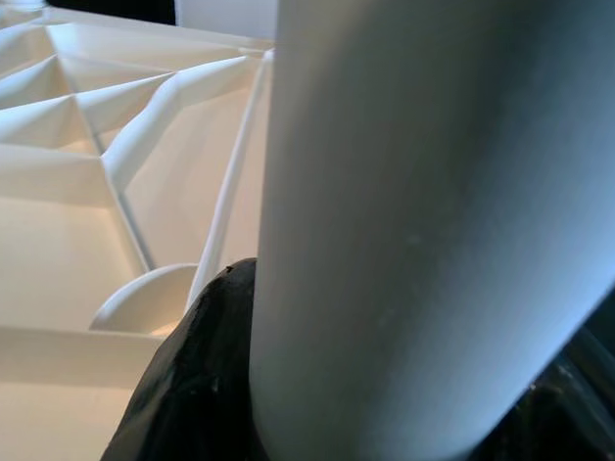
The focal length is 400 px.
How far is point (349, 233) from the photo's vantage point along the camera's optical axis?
50 mm

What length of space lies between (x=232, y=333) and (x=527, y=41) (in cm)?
5.4

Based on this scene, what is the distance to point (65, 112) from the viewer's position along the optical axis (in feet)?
0.77

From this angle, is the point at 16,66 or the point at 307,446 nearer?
the point at 307,446

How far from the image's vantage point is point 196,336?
0.06 meters

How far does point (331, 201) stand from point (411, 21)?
0.071 feet

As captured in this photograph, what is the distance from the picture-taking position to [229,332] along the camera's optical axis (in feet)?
0.21

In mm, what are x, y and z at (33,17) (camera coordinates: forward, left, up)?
(364, 252, 197)

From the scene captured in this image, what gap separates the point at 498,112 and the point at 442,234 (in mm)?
14

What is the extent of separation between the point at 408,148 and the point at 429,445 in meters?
0.04

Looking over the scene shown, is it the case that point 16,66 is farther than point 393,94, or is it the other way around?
point 16,66

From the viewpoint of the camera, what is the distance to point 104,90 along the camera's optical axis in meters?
0.26

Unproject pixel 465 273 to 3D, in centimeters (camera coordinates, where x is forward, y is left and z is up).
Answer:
(4.7, -1.9, -0.5)

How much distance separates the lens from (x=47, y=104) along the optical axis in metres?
0.23

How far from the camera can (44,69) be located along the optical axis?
0.27 metres

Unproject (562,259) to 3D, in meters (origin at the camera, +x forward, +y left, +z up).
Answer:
(0.046, -0.030, -0.003)

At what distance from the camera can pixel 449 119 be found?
0.04m

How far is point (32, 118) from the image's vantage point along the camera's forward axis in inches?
8.65

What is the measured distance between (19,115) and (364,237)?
244mm

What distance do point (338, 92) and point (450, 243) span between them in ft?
0.07

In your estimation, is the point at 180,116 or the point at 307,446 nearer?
the point at 307,446
